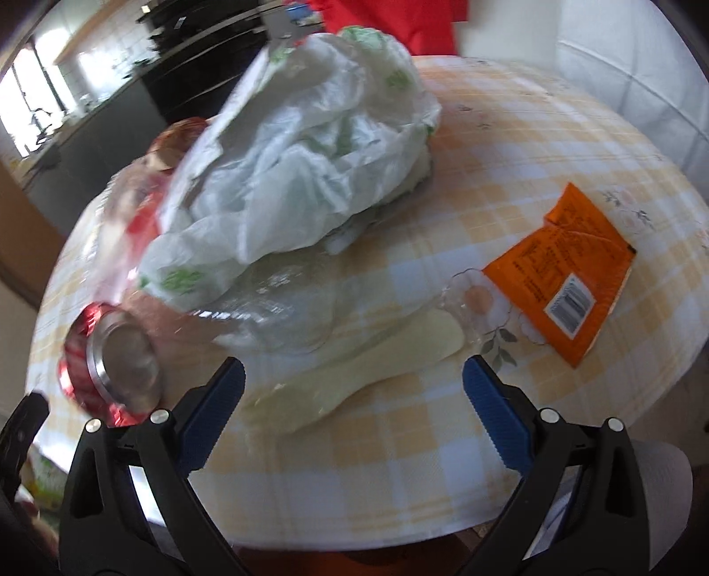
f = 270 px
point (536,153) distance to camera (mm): 195
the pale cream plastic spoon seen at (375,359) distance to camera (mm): 135
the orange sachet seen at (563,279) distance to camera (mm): 129
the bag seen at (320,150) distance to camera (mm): 92
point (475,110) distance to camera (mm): 246
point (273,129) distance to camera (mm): 91
